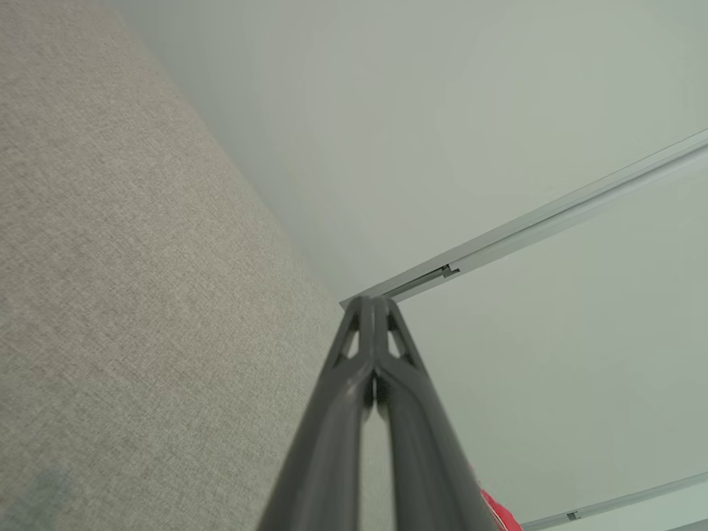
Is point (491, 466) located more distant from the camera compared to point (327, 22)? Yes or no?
yes
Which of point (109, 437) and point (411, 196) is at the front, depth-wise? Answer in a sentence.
The closer one is point (109, 437).
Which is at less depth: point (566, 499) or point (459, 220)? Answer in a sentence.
Point (459, 220) sits closer.
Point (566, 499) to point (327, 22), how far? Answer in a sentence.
It comes to 55.0 in.
